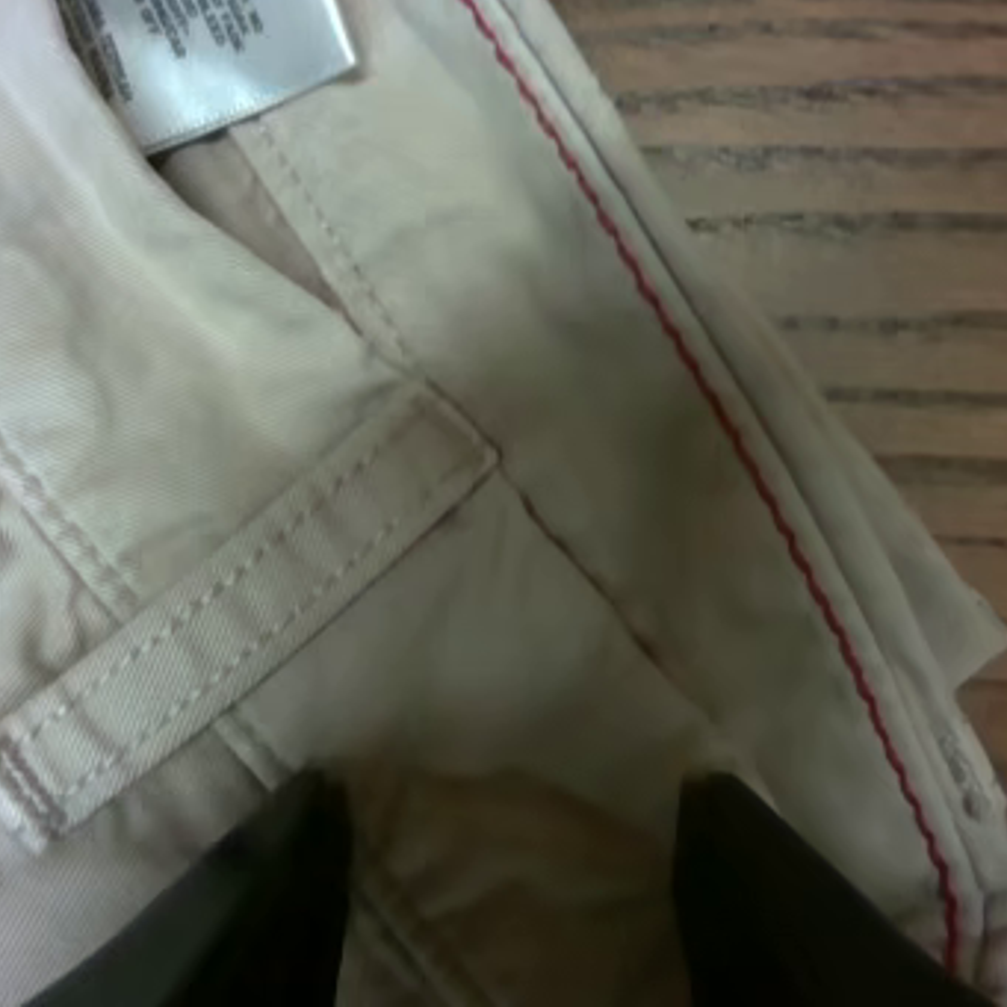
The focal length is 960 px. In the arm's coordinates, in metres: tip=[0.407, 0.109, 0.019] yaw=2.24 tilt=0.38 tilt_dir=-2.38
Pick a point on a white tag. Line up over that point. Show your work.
White tag: pixel (208, 36)
Spot straight below the gripper: (514, 769)
Error right in the image ≈ -0.037 m
Error up in the image ≈ 0.085 m
Image right, in the arm's axes = (cos(yaw), sin(yaw)) = (cos(2.24), sin(2.24)) = (-0.620, 0.784)
Image up, in the arm's axes = (-sin(yaw), cos(yaw)) = (-0.784, -0.620)
Move = error right × image right + error up × image up = -0.037 × (-0.620, 0.784) + 0.085 × (-0.784, -0.620) = (-0.044, -0.082) m
Target = tip + move = (0.407, 0.109) + (-0.044, -0.082) = (0.363, 0.027) m
Length of the move = √((-0.044)² + (-0.082)²) = 0.093 m
Lined up already (within 0.02 m)? 0.093 ≥ 0.02, so no
